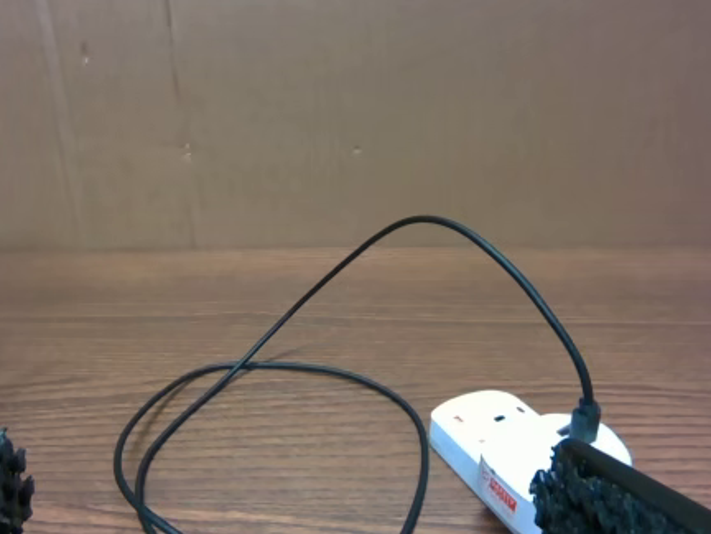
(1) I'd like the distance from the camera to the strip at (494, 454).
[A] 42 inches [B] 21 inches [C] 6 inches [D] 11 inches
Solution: [D]
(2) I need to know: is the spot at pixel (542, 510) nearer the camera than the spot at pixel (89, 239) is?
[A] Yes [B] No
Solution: [A]
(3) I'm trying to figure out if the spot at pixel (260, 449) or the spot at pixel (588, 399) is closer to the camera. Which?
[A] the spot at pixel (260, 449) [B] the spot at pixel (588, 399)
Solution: [B]
